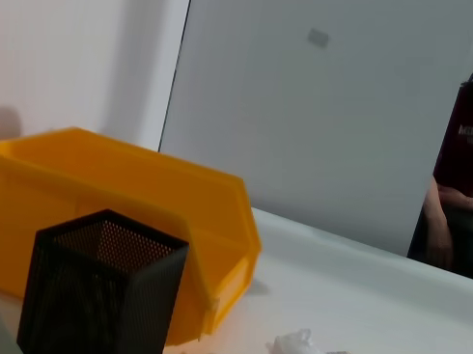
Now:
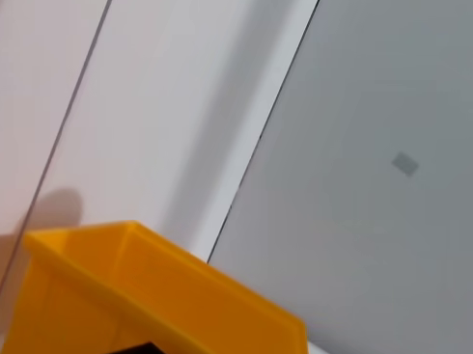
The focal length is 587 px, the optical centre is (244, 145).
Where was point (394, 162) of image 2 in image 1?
[307, 37]
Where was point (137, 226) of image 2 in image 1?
[78, 130]
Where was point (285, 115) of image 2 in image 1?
[200, 11]
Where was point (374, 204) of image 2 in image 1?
[296, 80]
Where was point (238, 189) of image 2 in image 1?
[170, 90]
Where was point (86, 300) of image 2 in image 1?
[44, 190]
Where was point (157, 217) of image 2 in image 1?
[97, 125]
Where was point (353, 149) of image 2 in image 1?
[269, 32]
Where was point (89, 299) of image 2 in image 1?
[46, 188]
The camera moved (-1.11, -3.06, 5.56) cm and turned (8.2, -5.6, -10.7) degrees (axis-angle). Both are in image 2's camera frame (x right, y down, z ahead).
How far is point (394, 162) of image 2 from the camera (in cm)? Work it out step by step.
Same point in image 1: (307, 37)
Lens distortion: small
Corrected for the turn = (307, 37) rotated by (-8.2, 5.6, 10.7) degrees = (376, 140)
Shift in y = 140 - 162 = -22 px
Pixels from centre = 140 - 145 = -5 px
Depth = (focal length × move down - pixels from centre × move ahead) / shift = (587 × (-3.06) - (-5) × 5.56) / (-22) = (-1796.22 - (-27.8)) / (-22) = -1768.42 / (-22) = 80.4 cm
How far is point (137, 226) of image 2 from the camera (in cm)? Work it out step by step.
Same point in image 1: (78, 130)
Lens distortion: small
Corrected for the turn = (78, 130) rotated by (-8.2, 5.6, 10.7) degrees = (136, 188)
Shift in y = 188 - 226 = -38 px
Pixels from centre = 188 - 145 = 43 px
Depth = (focal length × move down - pixels from centre × move ahead) / shift = (587 × (-3.06) - 43 × 5.56) / (-38) = (-1796.22 - 239.08) / (-38) = -2035.3 / (-38) = 53.6 cm
